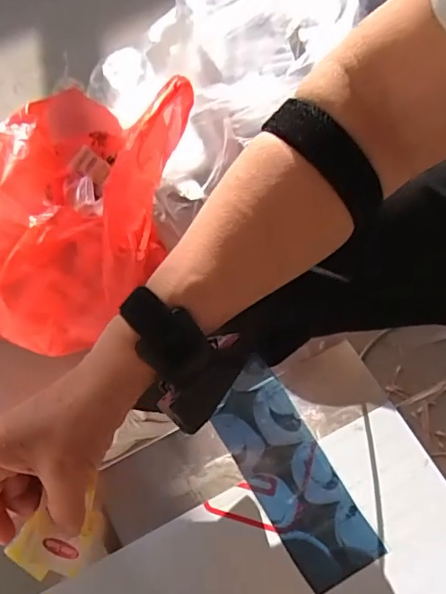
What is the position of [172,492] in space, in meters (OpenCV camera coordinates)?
(-0.036, 0.141, 0.353)

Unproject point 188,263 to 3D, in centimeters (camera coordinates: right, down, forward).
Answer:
(-2.1, -1.7, 29.6)

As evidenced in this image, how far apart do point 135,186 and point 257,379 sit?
1.287ft

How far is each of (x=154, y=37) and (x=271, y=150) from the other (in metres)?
0.731

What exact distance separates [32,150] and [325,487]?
635mm

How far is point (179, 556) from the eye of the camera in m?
0.334

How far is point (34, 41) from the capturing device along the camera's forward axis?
113.8cm

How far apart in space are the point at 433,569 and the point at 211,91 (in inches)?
27.30

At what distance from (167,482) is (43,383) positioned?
0.615 metres

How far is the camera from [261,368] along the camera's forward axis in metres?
0.400

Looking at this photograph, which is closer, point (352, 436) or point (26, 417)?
point (26, 417)

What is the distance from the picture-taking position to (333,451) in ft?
1.256

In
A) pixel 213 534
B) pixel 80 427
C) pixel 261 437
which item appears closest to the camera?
pixel 80 427

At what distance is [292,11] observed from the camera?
2.688ft

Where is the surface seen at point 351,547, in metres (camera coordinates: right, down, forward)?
(0.089, 0.176, 0.353)

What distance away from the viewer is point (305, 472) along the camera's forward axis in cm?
37.1

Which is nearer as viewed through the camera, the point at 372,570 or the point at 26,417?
the point at 26,417

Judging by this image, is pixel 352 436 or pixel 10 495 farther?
pixel 352 436

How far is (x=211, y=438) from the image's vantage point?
373 mm

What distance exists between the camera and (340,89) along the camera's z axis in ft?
0.941

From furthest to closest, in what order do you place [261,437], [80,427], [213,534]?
[261,437], [213,534], [80,427]

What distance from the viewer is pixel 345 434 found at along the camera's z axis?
390 millimetres

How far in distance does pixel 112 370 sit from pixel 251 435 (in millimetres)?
142
